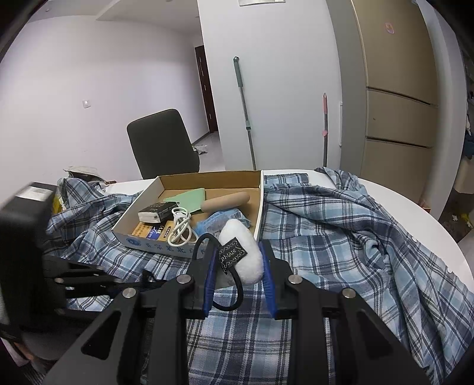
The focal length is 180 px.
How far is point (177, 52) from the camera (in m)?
2.500
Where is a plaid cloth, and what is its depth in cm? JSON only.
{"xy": [336, 237], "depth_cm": 23.2}
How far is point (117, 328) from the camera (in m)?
0.043
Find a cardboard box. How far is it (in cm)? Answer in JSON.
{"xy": [221, 183], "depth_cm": 37.9}
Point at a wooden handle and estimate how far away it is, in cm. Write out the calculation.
Position in the image: (236, 199)
Edges: (201, 208), (249, 196)
Apparent span = sqrt((249 - 201)^2 + (208 - 196)^2) = 49 px
True span: about 8.0 cm
Depth = focal length * true span / apparent span = 180 * 8.0 / 49 = 29.4 cm
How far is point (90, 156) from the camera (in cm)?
137.3
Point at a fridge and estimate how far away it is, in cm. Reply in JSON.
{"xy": [384, 125], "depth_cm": 60.9}
